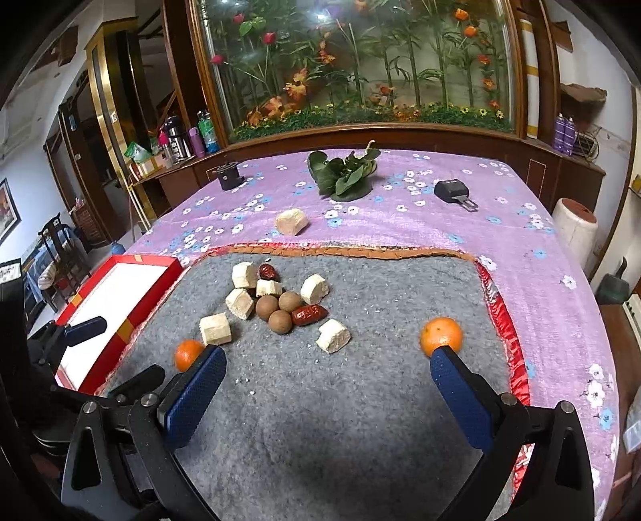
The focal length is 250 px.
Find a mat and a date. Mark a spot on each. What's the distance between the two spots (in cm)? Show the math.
Mat: pixel (360, 421), depth ≈ 15.2 cm
Date: pixel (308, 315), depth ≈ 21.7 cm
Gap across the image ≈ 7.9 cm
Depth gap = 21.7 − 15.2 = 6.5 cm
Total distance = √(gap across the image² + depth gap²) = √(7.9² + 6.5²) = 10.2 cm
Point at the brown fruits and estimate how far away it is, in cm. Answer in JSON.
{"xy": [280, 323], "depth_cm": 20.9}
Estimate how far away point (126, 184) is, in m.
1.533
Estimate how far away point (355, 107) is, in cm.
111.4
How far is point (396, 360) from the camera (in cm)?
18.4
